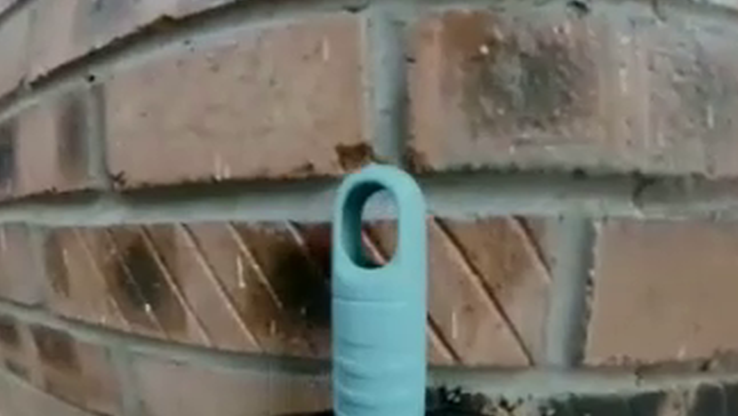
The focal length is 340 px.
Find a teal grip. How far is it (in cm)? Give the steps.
Location: (375, 298)
Endpoints: (334, 355), (426, 355)
Apparent span = 426 - 334 = 92 px
Real span ≈ 2.4 cm
Depth = focal length · real span / apparent span = 340 · 2.4 / 92 = 8.9 cm
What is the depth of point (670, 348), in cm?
9.4
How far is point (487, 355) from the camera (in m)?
0.11
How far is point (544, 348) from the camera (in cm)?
10.6
